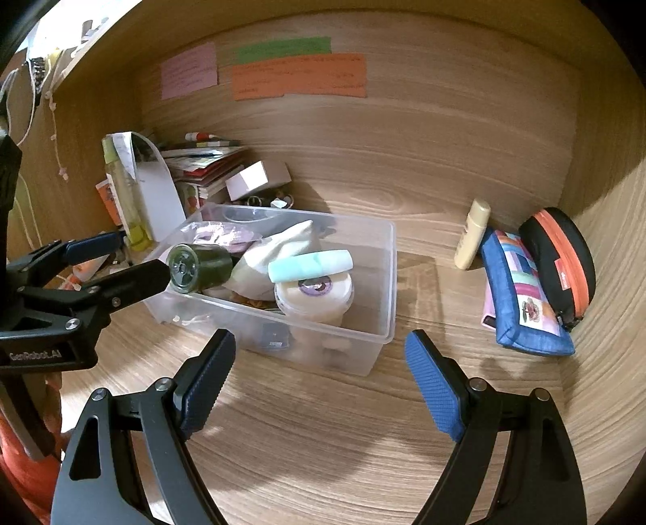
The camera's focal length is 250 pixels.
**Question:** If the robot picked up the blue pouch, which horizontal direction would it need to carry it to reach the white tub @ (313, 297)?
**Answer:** Left

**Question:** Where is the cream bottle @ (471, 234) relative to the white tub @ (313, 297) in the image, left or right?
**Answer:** Right

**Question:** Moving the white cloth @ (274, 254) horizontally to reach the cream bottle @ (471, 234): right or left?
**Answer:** Right

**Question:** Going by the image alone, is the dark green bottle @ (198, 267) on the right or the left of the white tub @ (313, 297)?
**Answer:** Left

